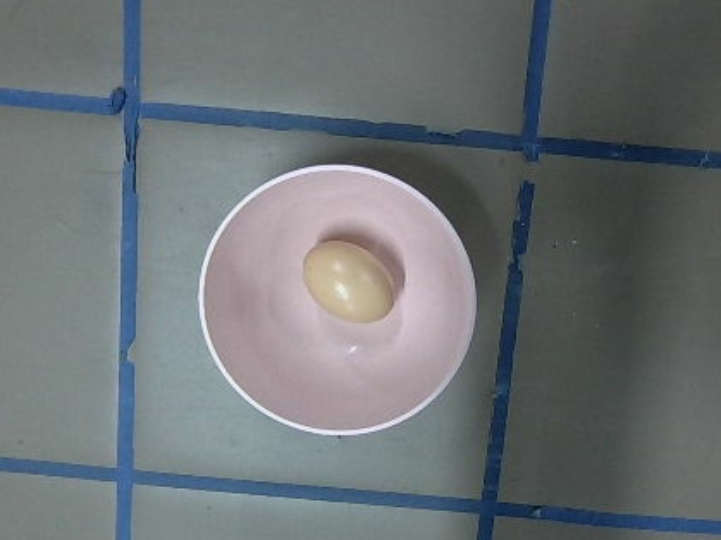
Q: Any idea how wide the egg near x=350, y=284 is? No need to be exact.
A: around 57 millimetres
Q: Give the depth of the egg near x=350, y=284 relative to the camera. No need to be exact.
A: around 457 millimetres
